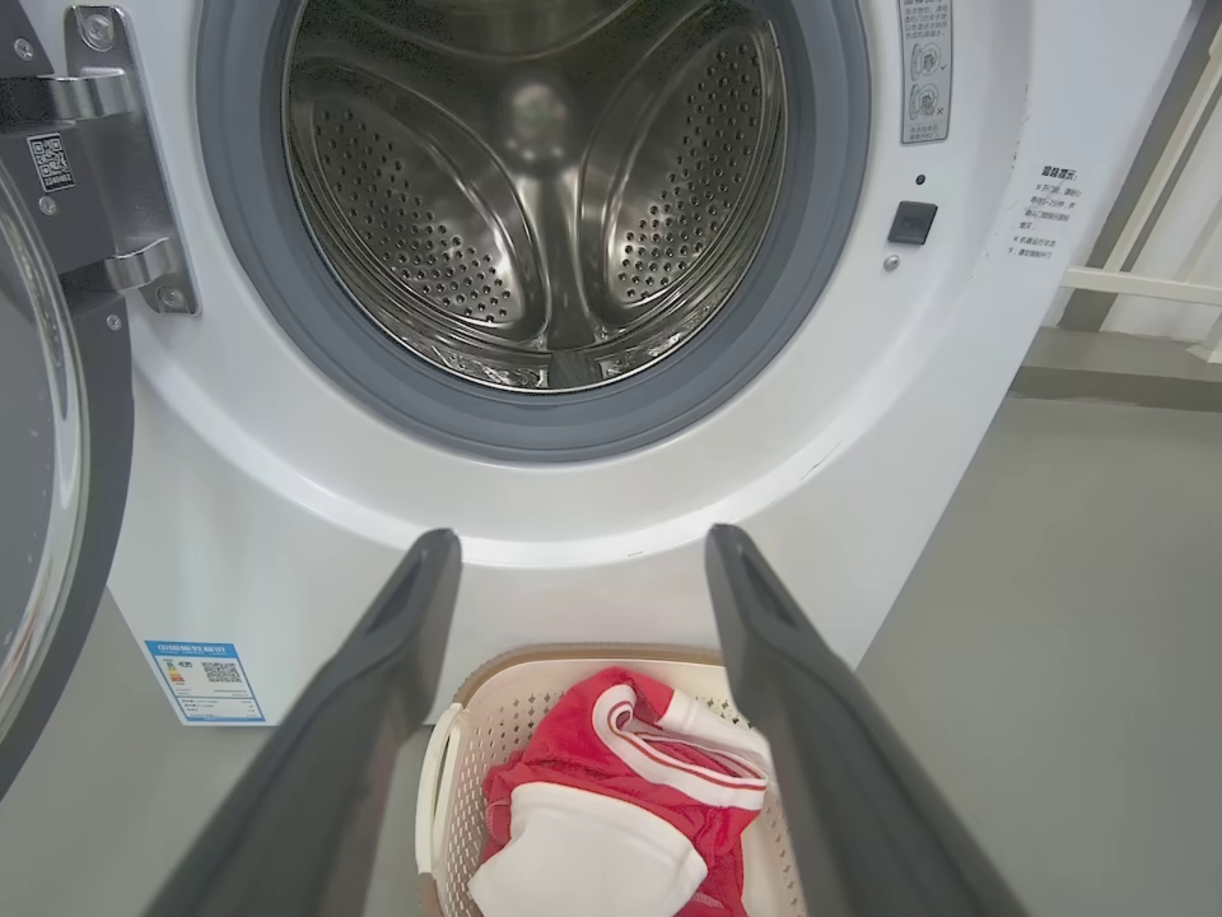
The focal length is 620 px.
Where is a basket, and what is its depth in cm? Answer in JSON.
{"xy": [514, 689], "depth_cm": 48.2}
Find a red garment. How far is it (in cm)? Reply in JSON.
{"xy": [634, 743], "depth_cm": 45.3}
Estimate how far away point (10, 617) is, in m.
0.204
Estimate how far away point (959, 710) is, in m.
0.619
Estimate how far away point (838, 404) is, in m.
0.397
